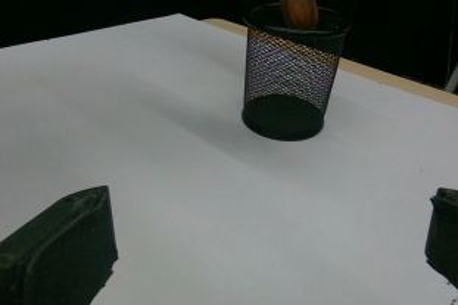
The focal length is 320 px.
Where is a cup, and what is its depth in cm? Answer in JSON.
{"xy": [292, 55], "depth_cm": 24.7}
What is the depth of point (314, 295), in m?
0.181
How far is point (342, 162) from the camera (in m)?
0.275
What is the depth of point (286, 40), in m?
0.240
